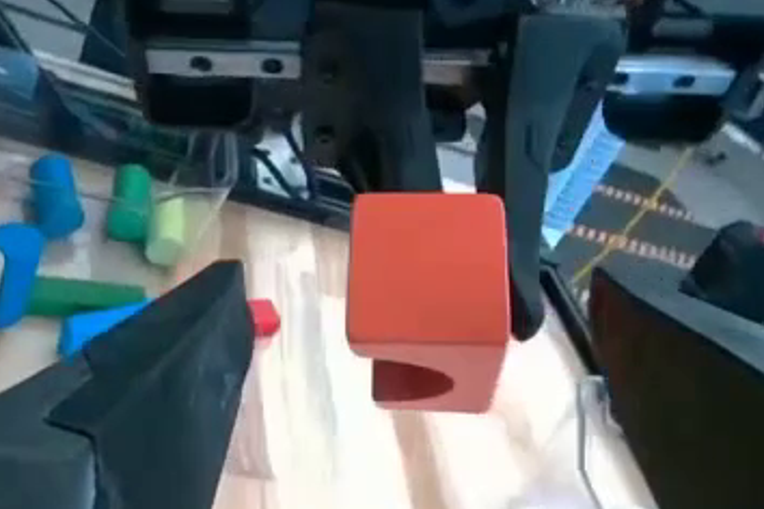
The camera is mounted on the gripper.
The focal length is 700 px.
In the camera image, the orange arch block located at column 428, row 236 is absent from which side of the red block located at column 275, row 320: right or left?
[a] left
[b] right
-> a
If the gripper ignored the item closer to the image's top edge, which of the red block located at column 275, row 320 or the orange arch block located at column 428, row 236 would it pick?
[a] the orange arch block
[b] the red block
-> b
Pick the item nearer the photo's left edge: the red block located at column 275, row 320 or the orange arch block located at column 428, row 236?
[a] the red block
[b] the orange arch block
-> a
